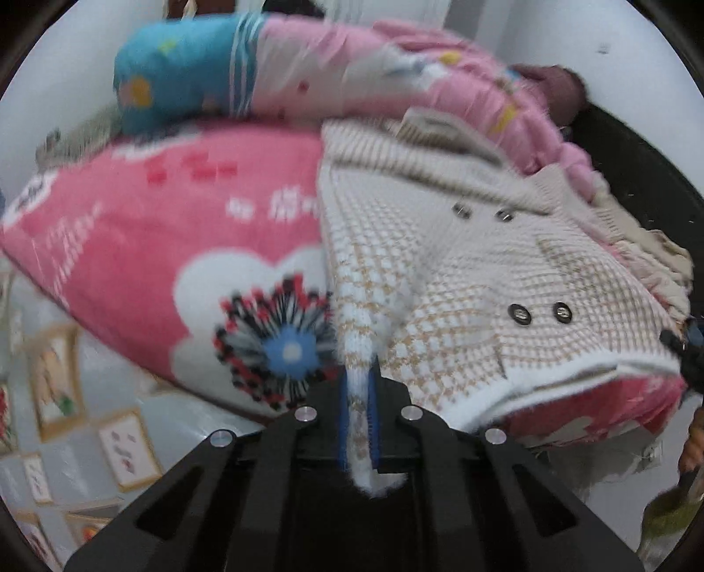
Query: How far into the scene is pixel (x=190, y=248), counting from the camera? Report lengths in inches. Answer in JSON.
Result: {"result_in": 10.1}
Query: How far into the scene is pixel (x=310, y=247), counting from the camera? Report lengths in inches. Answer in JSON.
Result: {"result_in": 11.0}
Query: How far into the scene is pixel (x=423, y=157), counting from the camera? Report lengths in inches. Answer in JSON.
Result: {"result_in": 14.9}
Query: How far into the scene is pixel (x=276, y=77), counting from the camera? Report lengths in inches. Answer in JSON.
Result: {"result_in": 15.8}
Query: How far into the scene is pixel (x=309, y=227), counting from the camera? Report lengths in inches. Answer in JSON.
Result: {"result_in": 11.7}
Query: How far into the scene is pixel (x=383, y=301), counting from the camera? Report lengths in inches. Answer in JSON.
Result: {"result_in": 6.5}
